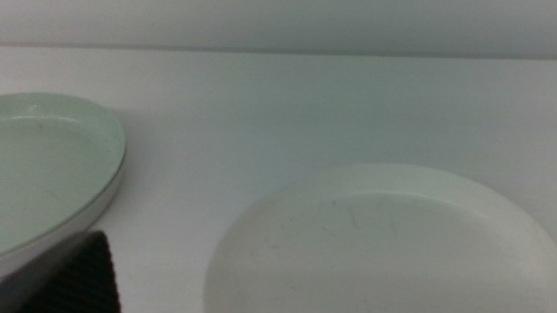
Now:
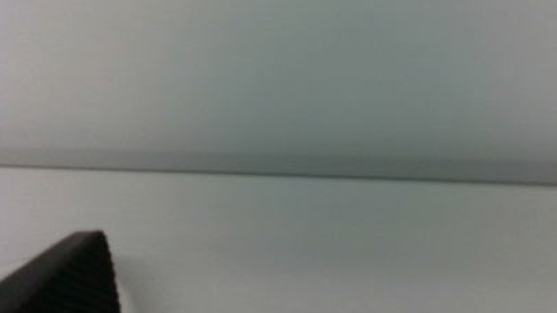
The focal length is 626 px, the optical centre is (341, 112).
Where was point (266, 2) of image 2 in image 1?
out of view
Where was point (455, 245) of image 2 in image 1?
[517, 100]
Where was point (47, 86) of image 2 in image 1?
out of view
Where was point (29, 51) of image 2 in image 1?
out of view
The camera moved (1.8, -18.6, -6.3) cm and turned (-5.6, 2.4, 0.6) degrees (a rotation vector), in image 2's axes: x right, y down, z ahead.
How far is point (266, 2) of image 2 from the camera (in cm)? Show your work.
Match in image 1: out of view, so can't triangulate
Depth ~ 60.1 cm
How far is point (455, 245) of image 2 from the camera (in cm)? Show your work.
Match in image 1: (517, 100)
Lens distortion: small
Without the rotation = (517, 100) rotated by (5.6, -2.4, -0.6) degrees = (490, 37)
Shift in y = 37 - 245 = -208 px
Pixels from centre = 37 - 112 = -75 px
Depth = (focal length * move down - pixels from centre * move ahead) / shift = (626 * (-18.6) - (-75) * (-6.3)) / (-208) = (-11643.6 - 472.5) / (-208) = -12116.1 / (-208) = 58.3 cm
